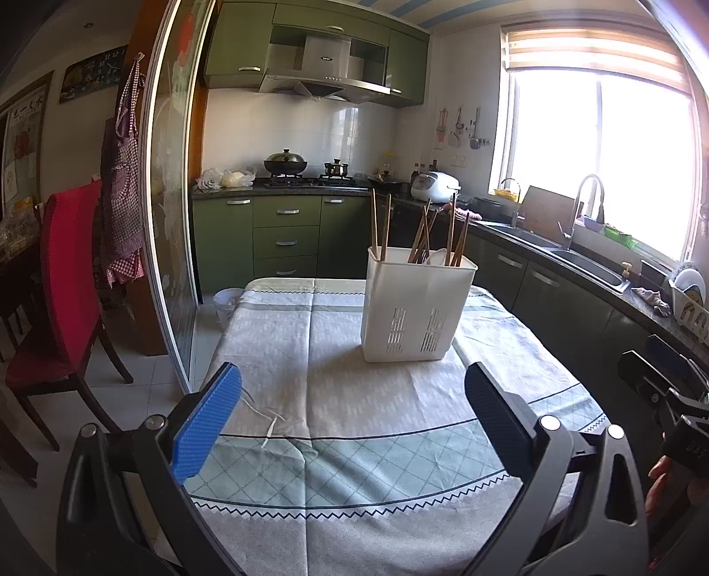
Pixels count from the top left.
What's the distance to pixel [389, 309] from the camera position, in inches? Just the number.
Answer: 13.7
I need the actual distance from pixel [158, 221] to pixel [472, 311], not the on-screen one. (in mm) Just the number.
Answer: 1062
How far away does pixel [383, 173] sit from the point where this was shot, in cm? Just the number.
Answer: 225.1
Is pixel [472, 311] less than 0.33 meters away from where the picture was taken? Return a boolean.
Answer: False
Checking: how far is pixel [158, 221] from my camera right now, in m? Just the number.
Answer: 0.811
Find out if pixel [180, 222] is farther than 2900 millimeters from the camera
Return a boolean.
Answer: False
